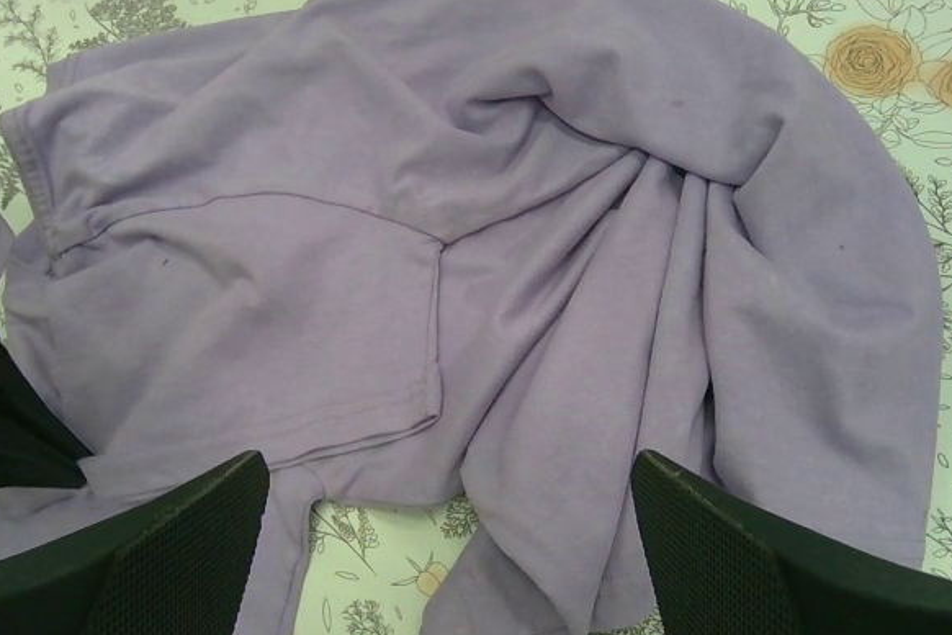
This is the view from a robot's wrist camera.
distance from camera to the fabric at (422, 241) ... 12 inches
